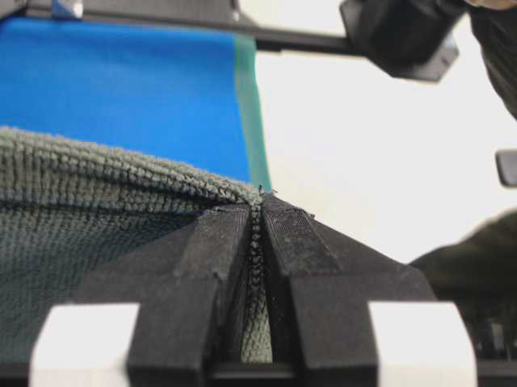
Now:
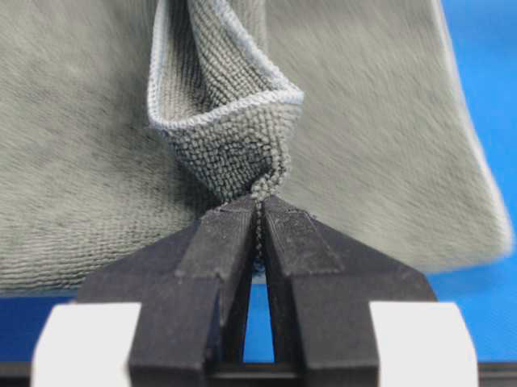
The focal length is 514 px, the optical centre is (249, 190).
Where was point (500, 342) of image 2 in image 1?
out of view
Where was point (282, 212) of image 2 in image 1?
moved
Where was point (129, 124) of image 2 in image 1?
out of view
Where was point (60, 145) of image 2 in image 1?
out of view
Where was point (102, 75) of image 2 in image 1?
out of view
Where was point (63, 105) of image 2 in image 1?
out of view
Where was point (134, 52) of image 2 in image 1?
out of view
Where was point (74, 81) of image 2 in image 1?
out of view
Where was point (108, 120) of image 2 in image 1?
out of view
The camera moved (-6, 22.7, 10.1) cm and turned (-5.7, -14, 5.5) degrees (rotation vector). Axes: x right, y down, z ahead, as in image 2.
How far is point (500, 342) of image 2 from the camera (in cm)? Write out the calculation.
Same point in image 1: out of view, so can't triangulate
Estimated depth ≈ 18.8 cm
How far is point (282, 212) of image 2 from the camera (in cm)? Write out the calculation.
Same point in image 1: it moved, so can't triangulate
Estimated depth ≈ 12.5 cm
